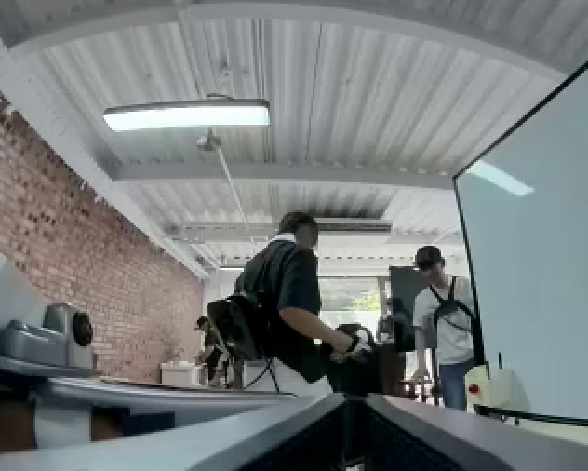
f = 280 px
Q: If I'm looking through this camera, how far away is pixel <218, 291>? (Unit: feet)
A: 16.6 feet.
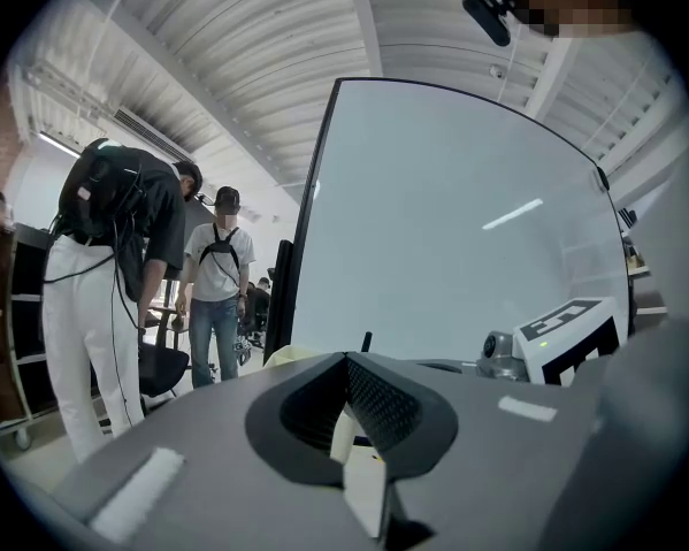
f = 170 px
Q: If I'm looking through this camera, how far away is pixel <422, 232>? (Unit: feet)
A: 0.9 feet.
